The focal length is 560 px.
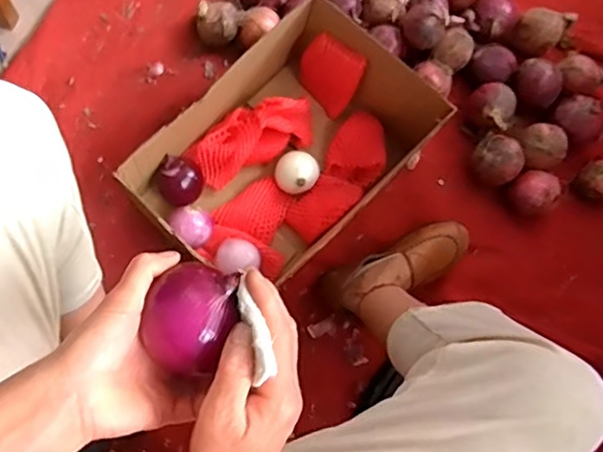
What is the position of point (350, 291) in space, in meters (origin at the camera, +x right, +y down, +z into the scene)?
(0.062, 0.091, 0.801)

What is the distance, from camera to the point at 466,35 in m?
0.97

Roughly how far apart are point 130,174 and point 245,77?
23.8cm

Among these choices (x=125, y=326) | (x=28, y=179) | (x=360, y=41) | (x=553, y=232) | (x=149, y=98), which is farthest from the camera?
(x=553, y=232)

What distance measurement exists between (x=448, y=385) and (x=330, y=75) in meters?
0.53

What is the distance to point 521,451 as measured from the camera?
1.411 ft

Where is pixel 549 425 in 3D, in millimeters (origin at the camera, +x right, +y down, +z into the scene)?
(171, 143, 442)

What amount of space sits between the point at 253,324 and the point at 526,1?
978 millimetres

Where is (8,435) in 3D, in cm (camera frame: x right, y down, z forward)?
(-15.9, 11.4, 27.7)

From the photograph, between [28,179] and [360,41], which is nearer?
[28,179]

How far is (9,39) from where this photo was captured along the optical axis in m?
0.89

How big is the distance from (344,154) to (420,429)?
51.9 centimetres

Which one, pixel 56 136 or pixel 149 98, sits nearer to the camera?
pixel 56 136

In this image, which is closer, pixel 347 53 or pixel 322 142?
pixel 347 53

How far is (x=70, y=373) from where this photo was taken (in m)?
0.30

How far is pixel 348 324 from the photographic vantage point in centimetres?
88.1

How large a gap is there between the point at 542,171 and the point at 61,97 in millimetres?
769

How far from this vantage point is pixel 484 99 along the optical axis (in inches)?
37.16

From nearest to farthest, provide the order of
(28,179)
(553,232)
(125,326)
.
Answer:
(125,326), (28,179), (553,232)

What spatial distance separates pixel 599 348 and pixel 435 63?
0.49 m

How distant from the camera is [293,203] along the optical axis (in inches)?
35.24

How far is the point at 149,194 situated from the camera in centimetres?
86.8

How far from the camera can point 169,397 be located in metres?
0.36
